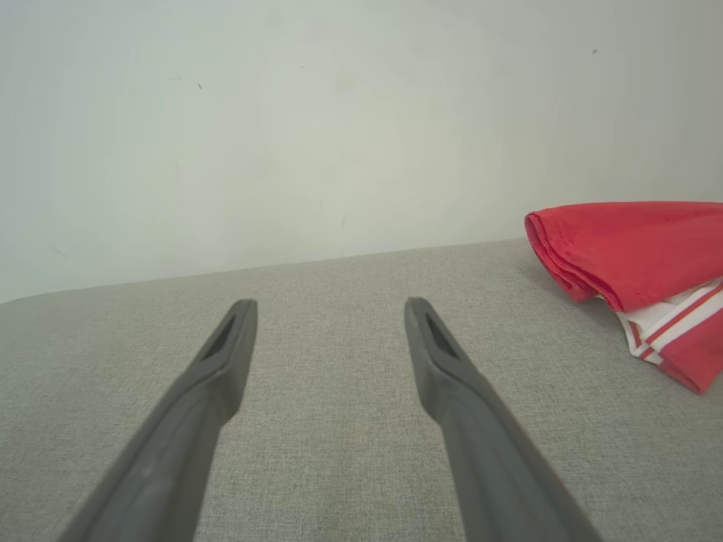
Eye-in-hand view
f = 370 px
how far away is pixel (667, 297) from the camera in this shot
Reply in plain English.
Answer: 10.1 in, roughly.
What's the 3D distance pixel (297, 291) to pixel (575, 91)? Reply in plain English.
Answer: About 18.7 in, straight-line.
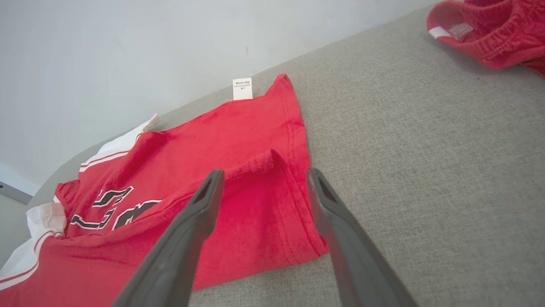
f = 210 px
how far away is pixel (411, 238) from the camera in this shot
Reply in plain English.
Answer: 4.6 in, roughly.
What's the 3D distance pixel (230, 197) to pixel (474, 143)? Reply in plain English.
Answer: About 7.1 in, straight-line.
